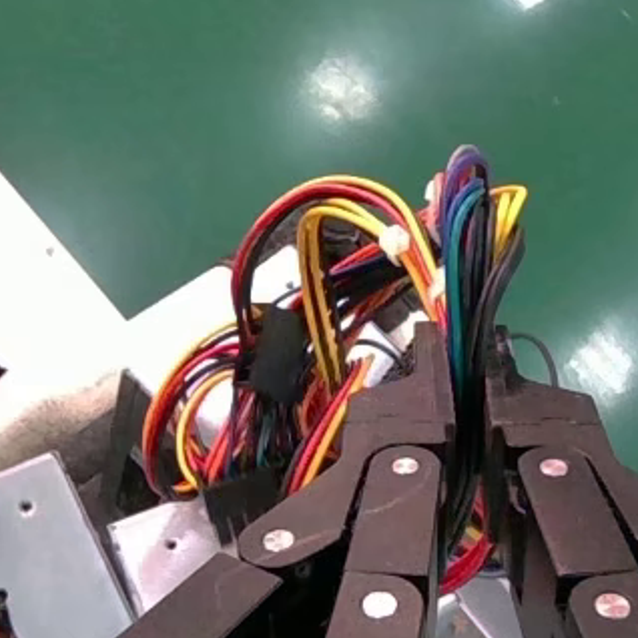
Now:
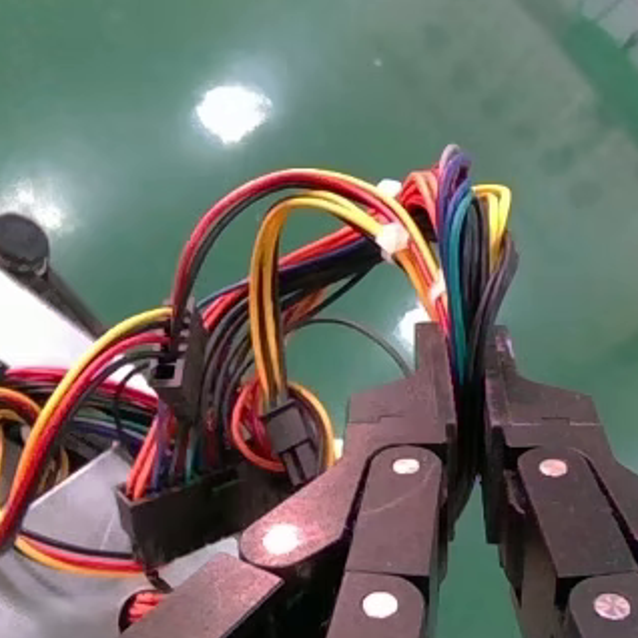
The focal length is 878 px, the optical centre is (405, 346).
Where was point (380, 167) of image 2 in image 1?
out of view
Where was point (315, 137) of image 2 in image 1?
[616, 0]
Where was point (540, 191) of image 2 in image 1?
out of view
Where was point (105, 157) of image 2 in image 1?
[408, 46]
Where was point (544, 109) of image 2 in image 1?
out of view
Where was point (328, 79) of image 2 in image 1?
out of view
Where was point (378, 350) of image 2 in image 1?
out of view
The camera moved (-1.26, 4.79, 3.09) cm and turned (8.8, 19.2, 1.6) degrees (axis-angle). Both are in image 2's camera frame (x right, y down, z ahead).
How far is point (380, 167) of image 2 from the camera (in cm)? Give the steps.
Same point in image 1: out of view, so can't triangulate
Depth by eye ~ 247.4 cm
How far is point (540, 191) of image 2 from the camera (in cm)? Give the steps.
Same point in image 1: out of view, so can't triangulate
Depth by eye ~ 305.5 cm
